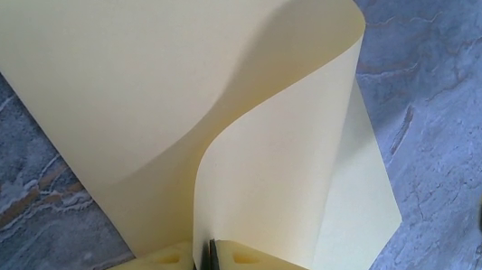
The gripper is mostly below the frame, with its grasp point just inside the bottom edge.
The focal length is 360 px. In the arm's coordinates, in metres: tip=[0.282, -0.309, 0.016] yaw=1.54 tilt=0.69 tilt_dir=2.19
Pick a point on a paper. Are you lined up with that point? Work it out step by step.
Paper: pixel (177, 45)
Spot straight below the gripper: (200, 256)
Error right in the image ≈ -0.008 m
Error up in the image ≈ 0.055 m
Image right, in the arm's axes = (cos(yaw), sin(yaw)) = (cos(1.54), sin(1.54)) = (0.031, 1.000)
Image up, in the arm's axes = (-sin(yaw), cos(yaw)) = (-1.000, 0.031)
Move = error right × image right + error up × image up = -0.008 × (0.031, 1.000) + 0.055 × (-1.000, 0.031) = (-0.055, -0.006) m
Goal = tip + move = (0.282, -0.309) + (-0.055, -0.006) = (0.227, -0.315) m
Distance to move = √((-0.055)² + (-0.006)²) = 0.055 m
Lined up (within 0.02 m)? 0.055 ≥ 0.02, so no
